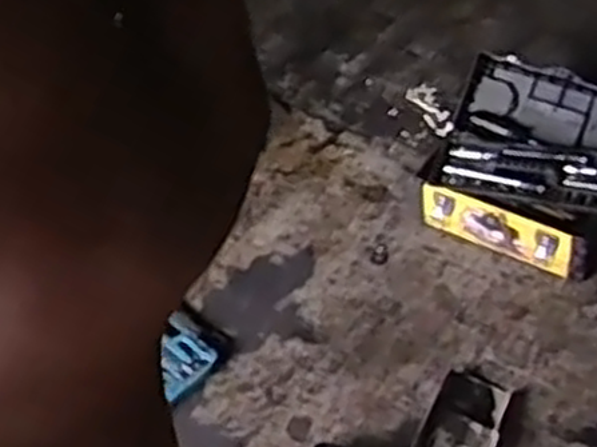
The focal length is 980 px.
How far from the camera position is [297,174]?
2.063 meters

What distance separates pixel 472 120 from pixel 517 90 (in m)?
0.108

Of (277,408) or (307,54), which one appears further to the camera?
(307,54)

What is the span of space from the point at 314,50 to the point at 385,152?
1.300 ft

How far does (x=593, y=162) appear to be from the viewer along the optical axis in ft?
5.824

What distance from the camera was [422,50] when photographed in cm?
227.8

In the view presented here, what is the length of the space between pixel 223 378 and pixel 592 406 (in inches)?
24.73

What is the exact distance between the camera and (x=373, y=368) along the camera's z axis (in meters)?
1.735

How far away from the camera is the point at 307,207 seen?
199.5 cm

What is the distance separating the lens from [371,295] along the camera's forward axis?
6.015 feet

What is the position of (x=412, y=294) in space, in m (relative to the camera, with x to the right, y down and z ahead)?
(0.211, 0.131, 1.827)

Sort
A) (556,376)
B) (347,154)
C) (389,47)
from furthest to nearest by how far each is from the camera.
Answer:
(389,47) > (347,154) > (556,376)

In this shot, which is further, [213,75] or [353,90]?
[353,90]

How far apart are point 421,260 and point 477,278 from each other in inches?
4.54

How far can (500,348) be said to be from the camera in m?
1.714

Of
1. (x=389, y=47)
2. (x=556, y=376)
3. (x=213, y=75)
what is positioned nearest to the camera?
(x=213, y=75)

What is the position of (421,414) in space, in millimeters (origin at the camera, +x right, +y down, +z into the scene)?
(207, 320, 1662)

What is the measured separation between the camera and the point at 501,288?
1.802 meters

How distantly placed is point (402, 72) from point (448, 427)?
0.897 meters

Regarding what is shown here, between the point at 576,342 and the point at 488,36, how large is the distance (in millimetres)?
873

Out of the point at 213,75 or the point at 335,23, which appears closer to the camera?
the point at 213,75

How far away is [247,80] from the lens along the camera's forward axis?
0.627 ft

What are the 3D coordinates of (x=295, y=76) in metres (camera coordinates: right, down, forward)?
(-0.006, -0.345, 2.293)
